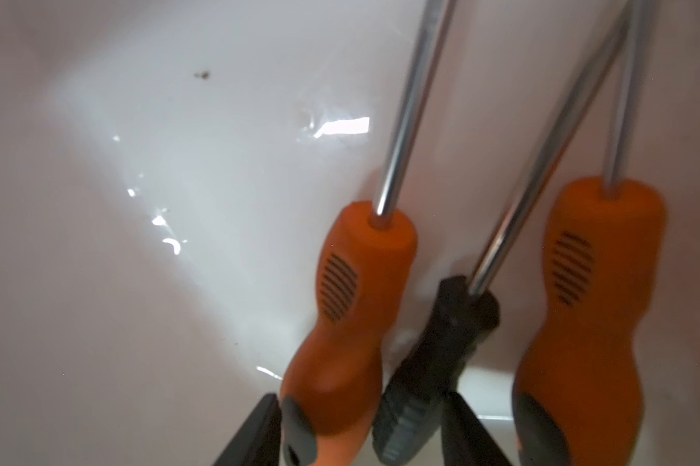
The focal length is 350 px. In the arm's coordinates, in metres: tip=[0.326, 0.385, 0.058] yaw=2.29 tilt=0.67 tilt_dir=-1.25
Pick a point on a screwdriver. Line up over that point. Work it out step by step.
Screwdriver: at (334, 378)
Spot straight below the gripper: (370, 411)
Gap right in the image ≈ -0.006 m
Gap up in the image ≈ 0.012 m
Image right, in the arm's axes = (cos(yaw), sin(yaw)) = (cos(2.29), sin(2.29)) = (-0.659, 0.752)
Image up, in the arm's axes = (-sin(yaw), cos(yaw)) = (-0.752, -0.659)
Move = gap right × image right + gap up × image up = -0.006 × (-0.659, 0.752) + 0.012 × (-0.752, -0.659) = (-0.005, -0.012) m
Goal = tip + move = (0.326, 0.385) + (-0.005, -0.012) = (0.321, 0.373) m
Distance to move = √((-0.005)² + (-0.012)²) = 0.013 m
Already lined up (within 0.02 m)? 0.013 < 0.02, so yes
